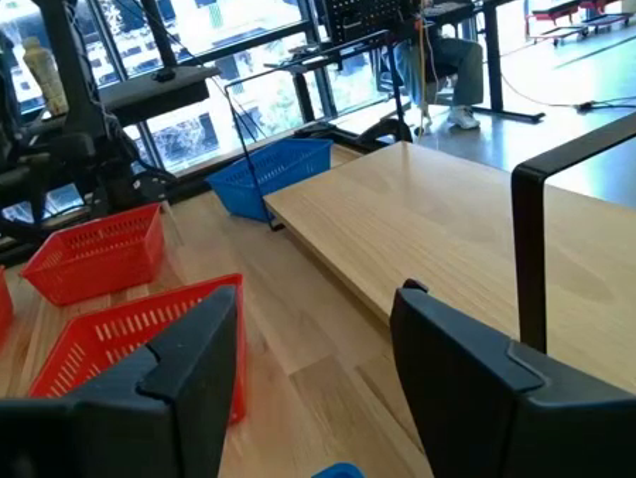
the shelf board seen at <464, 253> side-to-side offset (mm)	130 right
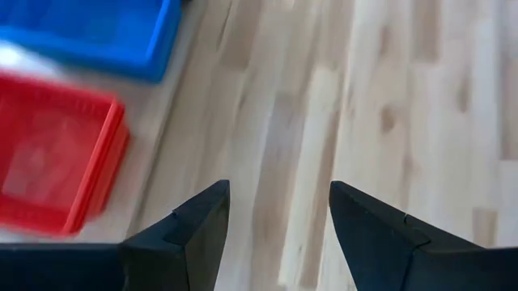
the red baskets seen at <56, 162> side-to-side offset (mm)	219 left
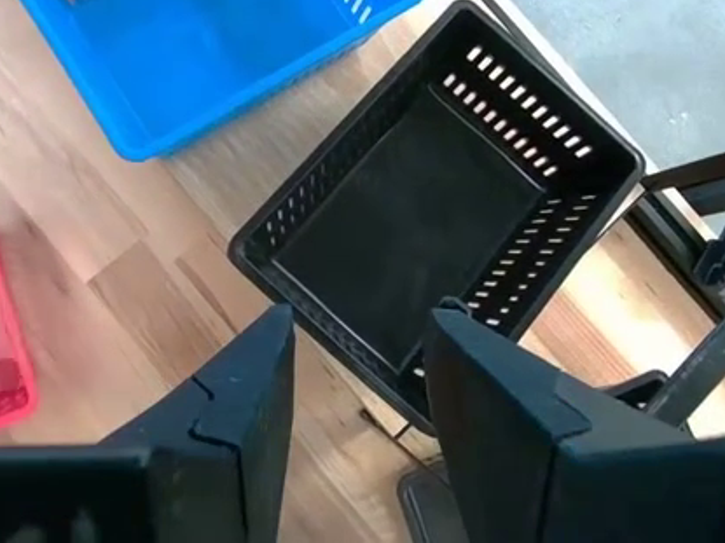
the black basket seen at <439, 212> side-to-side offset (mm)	59 right
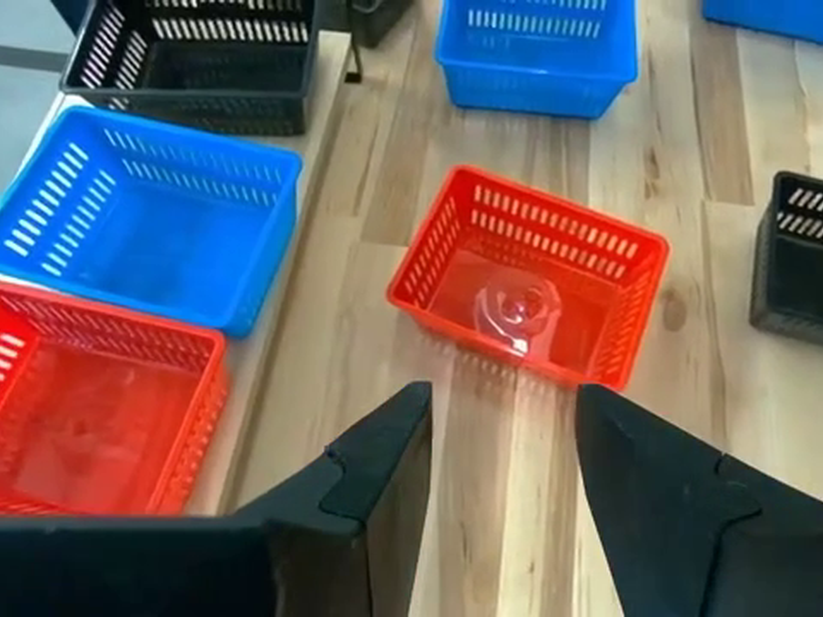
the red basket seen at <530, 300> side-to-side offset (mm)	37 right
